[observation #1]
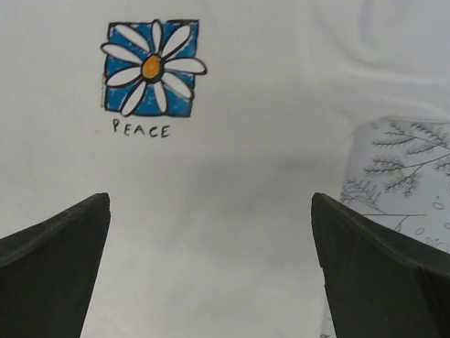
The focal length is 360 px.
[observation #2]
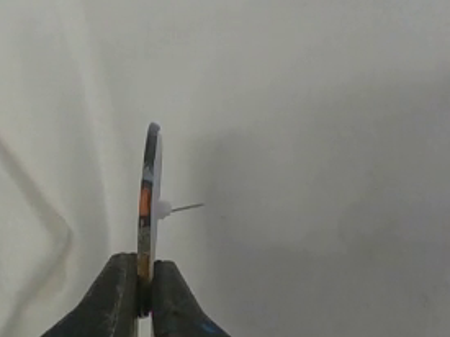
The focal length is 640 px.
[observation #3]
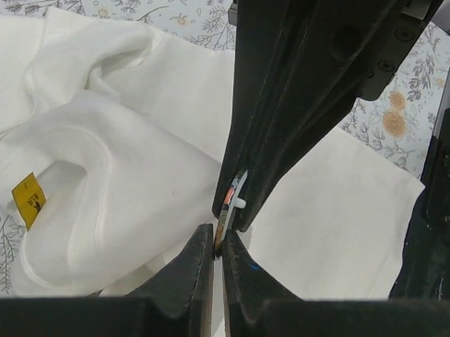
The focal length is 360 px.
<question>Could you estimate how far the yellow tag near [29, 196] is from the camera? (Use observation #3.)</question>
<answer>Around 261 mm</answer>
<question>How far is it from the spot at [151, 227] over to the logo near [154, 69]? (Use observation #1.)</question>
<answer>Around 123 mm</answer>
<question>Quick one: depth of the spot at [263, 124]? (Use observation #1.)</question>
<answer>Around 255 mm</answer>
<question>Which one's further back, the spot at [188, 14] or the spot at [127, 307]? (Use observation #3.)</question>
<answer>The spot at [188, 14]</answer>
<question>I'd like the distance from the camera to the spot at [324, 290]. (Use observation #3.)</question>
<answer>Around 391 mm</answer>
